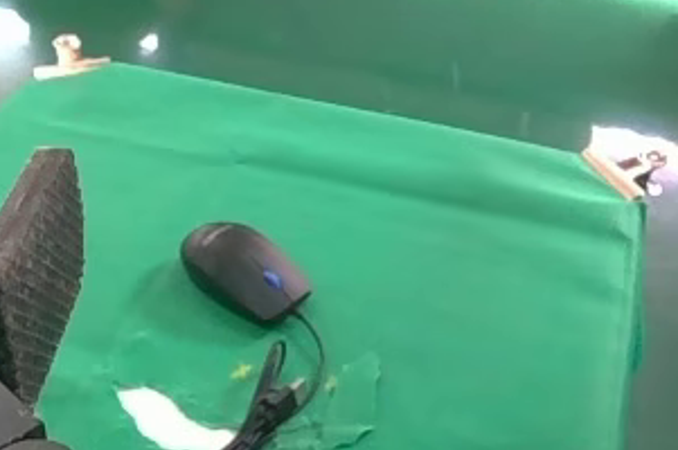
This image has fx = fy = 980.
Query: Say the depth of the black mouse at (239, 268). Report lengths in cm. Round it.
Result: 69 cm
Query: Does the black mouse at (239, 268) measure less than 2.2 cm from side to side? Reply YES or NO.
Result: NO
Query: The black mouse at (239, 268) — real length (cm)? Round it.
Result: 9 cm
